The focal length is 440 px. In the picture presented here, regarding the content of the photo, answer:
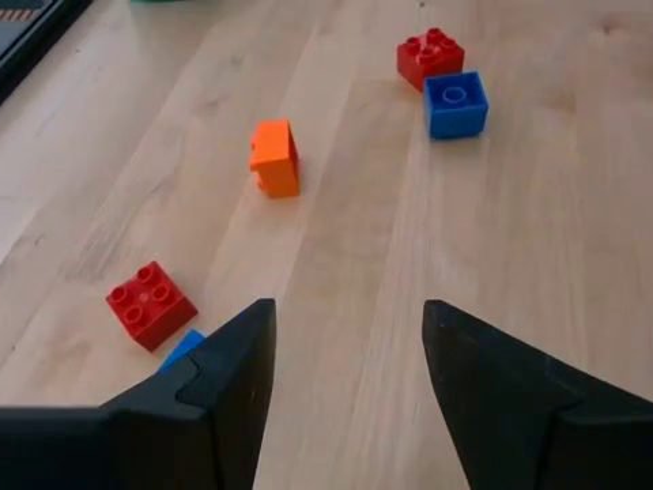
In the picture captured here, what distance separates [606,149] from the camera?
0.251m

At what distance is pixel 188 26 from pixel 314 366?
33.5 centimetres

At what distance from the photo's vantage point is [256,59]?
34.6cm

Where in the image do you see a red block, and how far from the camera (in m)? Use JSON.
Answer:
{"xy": [153, 302], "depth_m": 0.214}

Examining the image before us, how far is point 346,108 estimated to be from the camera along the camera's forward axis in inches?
11.79

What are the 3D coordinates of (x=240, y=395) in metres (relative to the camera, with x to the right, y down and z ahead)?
(-0.014, 0.025, 0.072)

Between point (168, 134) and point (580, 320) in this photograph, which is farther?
point (168, 134)

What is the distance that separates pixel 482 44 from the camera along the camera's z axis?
31.6 cm

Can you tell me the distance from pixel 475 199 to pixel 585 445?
203 mm

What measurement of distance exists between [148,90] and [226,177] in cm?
12.9

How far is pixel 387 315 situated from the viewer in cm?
21.3

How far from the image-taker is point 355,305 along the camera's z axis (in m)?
0.219

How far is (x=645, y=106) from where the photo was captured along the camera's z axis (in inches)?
10.37

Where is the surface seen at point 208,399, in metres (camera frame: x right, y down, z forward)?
(-0.016, 0.022, 0.060)

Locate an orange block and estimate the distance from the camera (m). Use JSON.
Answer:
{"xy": [275, 155], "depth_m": 0.242}

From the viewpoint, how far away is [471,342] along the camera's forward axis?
81mm

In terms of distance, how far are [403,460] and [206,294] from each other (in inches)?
4.96

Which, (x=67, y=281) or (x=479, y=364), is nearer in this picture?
(x=479, y=364)

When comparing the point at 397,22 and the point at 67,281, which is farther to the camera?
the point at 397,22
